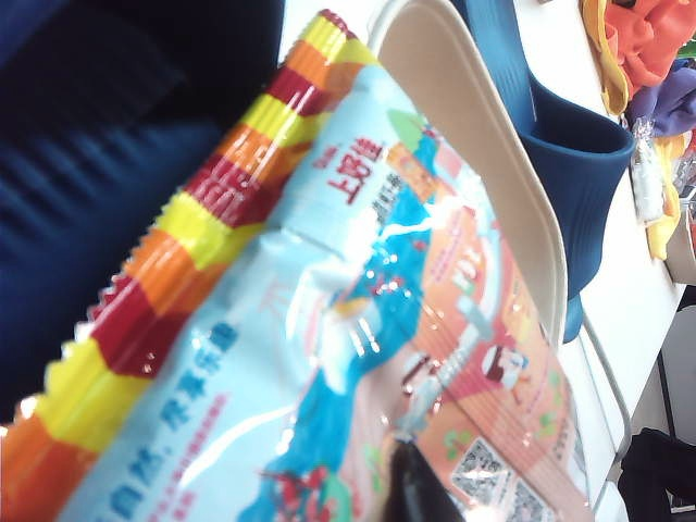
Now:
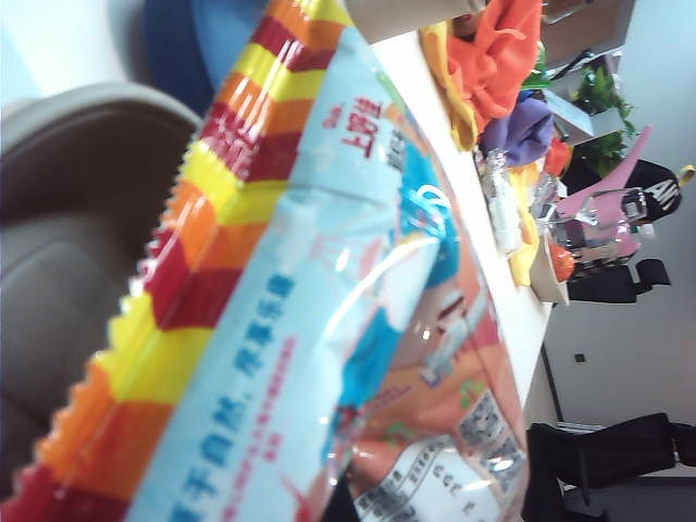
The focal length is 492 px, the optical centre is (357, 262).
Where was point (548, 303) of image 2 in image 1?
[682, 285]
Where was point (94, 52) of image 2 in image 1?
out of view
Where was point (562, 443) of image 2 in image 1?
[677, 451]
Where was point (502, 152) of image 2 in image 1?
[650, 121]
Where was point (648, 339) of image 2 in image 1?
out of view
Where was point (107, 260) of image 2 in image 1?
hidden
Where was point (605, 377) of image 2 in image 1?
out of view
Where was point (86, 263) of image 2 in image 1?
hidden
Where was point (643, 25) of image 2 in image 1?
out of view
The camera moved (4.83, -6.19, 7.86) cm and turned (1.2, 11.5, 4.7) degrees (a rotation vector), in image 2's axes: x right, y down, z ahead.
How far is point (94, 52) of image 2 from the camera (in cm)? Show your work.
Same point in image 1: out of view, so can't triangulate
Estimated depth ≈ 18.3 cm
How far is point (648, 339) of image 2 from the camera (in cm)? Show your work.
Same point in image 1: out of view, so can't triangulate
Estimated depth ≈ 372.9 cm
